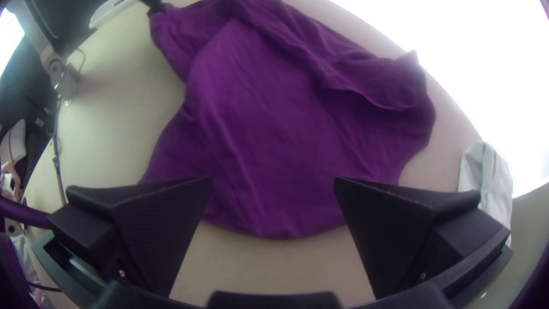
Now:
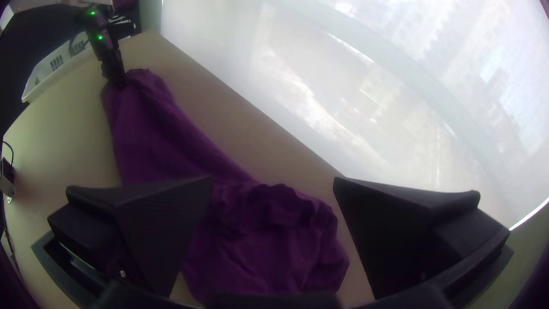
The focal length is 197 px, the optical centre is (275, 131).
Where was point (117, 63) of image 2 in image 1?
out of view
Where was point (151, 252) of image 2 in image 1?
on the gripper
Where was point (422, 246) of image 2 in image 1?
on the gripper
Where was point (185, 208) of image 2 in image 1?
on the gripper
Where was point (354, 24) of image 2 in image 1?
out of view
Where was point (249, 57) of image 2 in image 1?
out of view
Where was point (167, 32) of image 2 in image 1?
out of view
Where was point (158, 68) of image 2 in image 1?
out of view
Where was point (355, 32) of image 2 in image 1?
out of view
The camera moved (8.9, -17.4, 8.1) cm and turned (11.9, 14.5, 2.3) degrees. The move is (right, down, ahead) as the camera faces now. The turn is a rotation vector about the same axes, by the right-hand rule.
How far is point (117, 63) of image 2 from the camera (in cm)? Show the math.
In image 1: out of view, so can't triangulate
Depth by eye ≈ 28.0 cm
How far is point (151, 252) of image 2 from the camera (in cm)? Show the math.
In image 1: it moves with the camera, so can't triangulate
Depth by eye ≈ 4.8 cm
